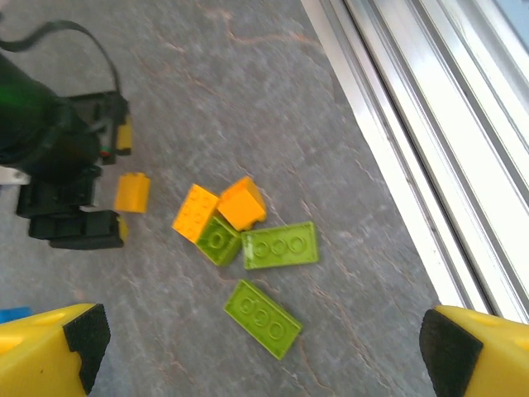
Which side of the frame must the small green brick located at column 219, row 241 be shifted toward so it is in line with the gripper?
right
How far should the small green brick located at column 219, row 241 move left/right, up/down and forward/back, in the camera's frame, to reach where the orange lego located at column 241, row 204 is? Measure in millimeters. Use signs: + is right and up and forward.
(+21, +34, -15)
